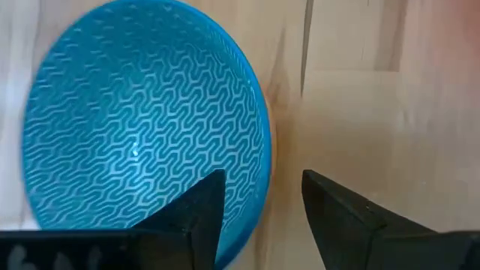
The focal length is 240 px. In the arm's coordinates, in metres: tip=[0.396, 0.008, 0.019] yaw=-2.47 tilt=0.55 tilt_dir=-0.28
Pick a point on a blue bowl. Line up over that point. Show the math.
Blue bowl: at (143, 127)
Going straight down, the gripper lands at: (277, 175)
Gap right in the picture ≈ -0.063 m
Gap up in the picture ≈ 0.027 m
Picture right, in the arm's axes = (cos(yaw), sin(yaw)) = (cos(-2.47), sin(-2.47)) = (-0.783, -0.622)
Picture up, in the arm's axes = (-sin(yaw), cos(yaw)) = (0.622, -0.783)
Move = gap right × picture right + gap up × picture up = -0.063 × (-0.783, -0.622) + 0.027 × (0.622, -0.783) = (0.066, 0.018) m
New position = tip + move = (0.396, 0.008) + (0.066, 0.018) = (0.462, 0.026) m
Length of the move = √(0.066² + 0.018²) = 0.068 m
Lined up already (within 0.02 m)? 0.068 ≥ 0.02, so no
